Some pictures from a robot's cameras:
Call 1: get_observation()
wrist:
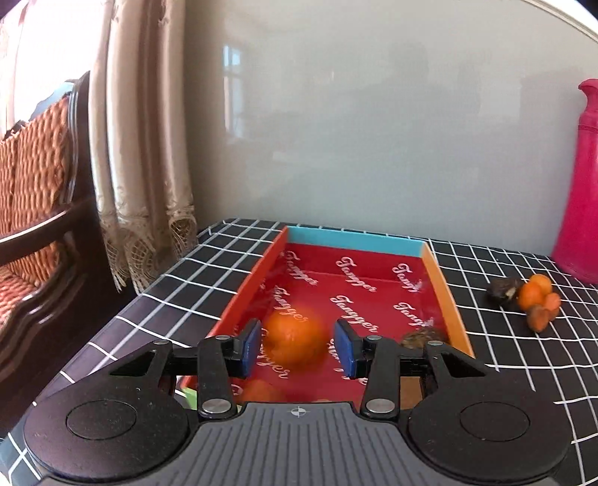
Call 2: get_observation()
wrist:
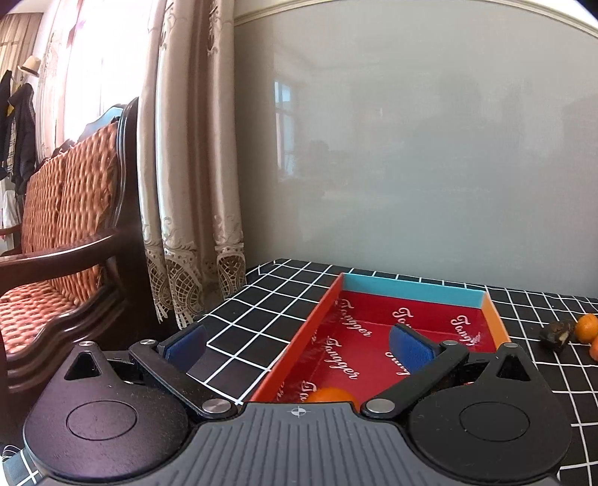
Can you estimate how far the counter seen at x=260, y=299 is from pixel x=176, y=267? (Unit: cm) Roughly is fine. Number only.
22
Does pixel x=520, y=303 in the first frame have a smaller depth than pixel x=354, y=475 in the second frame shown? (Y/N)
N.
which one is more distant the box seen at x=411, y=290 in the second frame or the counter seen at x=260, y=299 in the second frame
counter
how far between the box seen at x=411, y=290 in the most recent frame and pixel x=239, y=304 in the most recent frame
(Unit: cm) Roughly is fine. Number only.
21
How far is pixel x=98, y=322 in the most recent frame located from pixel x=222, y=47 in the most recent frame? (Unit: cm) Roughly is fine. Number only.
63
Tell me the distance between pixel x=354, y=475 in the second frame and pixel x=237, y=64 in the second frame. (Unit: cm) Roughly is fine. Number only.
66
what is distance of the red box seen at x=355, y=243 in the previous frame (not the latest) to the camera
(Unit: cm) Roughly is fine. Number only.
32
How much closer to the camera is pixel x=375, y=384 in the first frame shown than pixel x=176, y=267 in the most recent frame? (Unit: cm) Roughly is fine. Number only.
42
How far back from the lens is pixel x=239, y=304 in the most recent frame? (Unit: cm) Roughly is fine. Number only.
36
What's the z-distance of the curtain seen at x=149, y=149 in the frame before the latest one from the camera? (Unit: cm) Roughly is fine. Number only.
45
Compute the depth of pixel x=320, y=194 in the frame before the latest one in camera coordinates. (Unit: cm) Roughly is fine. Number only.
51
